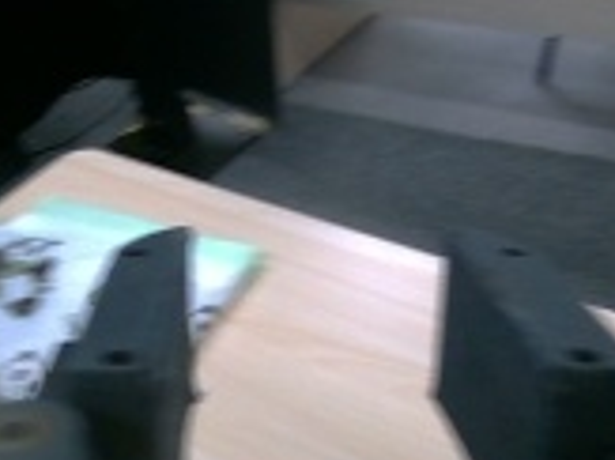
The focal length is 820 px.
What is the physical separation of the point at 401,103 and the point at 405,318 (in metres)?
1.516

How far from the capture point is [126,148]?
191.6 centimetres

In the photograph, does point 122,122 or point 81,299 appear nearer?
point 81,299

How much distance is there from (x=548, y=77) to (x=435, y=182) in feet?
1.545

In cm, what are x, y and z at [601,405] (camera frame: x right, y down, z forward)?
(2.6, 1.5, 7.4)

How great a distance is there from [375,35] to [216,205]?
1738 mm

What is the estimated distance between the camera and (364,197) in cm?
170.5

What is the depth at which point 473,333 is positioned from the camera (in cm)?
9.3

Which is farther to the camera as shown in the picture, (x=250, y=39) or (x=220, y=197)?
(x=250, y=39)

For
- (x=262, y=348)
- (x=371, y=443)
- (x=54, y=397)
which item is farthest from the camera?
(x=262, y=348)

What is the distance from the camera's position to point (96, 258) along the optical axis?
585 millimetres

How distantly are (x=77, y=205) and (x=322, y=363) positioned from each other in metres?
0.268

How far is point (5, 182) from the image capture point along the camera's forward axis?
5.700 feet

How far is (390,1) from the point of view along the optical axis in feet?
5.817

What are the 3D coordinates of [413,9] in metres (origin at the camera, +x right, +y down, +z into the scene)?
(0.219, -0.466, 1.759)

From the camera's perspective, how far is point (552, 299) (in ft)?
0.280

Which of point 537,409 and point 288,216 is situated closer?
point 537,409

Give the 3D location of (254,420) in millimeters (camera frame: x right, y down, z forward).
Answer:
(-31, 109, 465)

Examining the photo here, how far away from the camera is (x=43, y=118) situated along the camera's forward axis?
1.847 metres

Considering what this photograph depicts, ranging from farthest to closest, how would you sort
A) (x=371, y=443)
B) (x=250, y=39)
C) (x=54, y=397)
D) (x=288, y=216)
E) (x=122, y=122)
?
(x=122, y=122) → (x=250, y=39) → (x=288, y=216) → (x=371, y=443) → (x=54, y=397)

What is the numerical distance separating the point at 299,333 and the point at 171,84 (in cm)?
137.4

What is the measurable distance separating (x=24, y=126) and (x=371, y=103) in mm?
810

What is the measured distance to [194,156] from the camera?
191.3 centimetres
